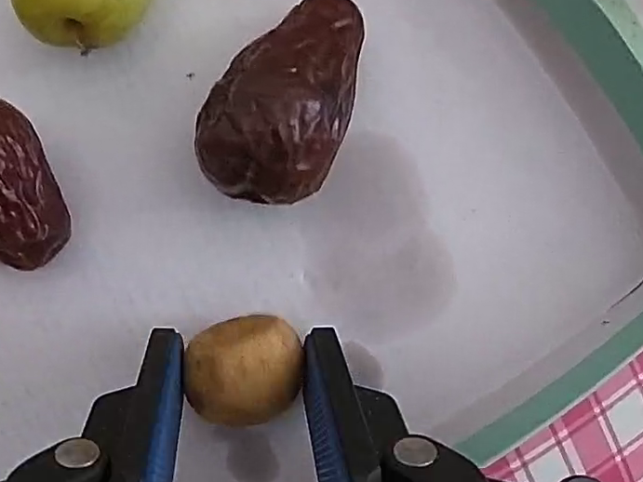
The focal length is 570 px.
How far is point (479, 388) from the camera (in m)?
0.122
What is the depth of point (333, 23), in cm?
12.5
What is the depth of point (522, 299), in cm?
12.5
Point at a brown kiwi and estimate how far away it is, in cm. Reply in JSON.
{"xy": [244, 369], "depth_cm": 11.1}
